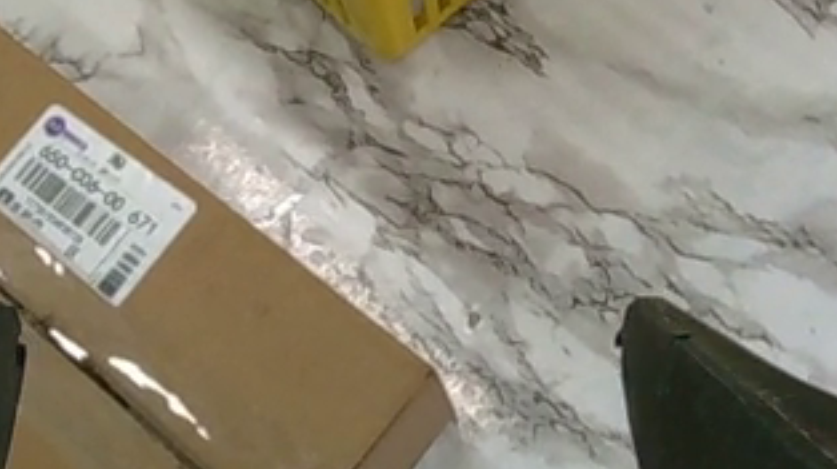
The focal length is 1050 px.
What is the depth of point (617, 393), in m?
0.422
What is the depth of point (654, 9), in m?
0.483
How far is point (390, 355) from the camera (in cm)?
34.4
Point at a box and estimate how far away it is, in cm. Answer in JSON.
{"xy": [222, 419], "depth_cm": 34.4}
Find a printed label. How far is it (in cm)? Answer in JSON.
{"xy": [67, 187], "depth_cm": 38.4}
